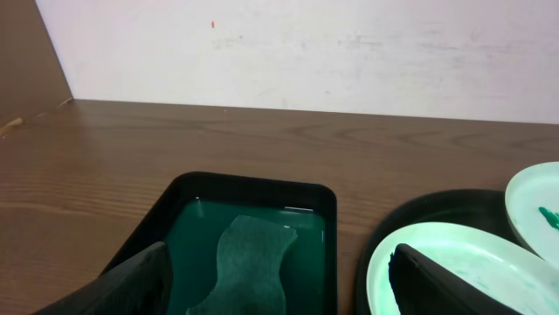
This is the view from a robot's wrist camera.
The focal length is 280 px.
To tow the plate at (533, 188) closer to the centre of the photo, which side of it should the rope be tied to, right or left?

Left

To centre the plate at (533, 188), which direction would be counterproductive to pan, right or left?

Left

